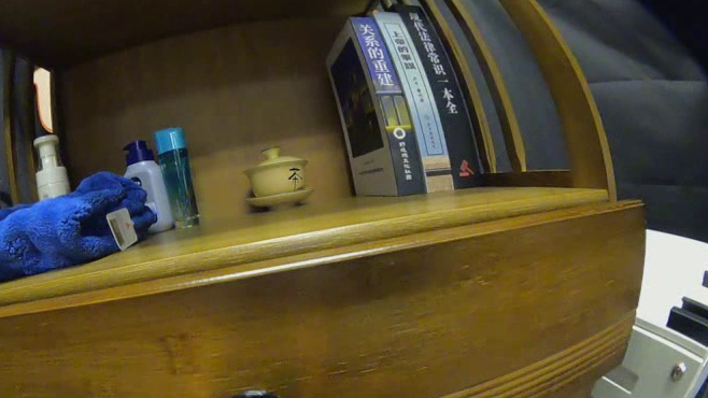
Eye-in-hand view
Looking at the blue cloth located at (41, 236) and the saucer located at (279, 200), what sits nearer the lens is the blue cloth.
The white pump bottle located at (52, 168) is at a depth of 35.3 cm.
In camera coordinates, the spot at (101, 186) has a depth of 26.4 cm.
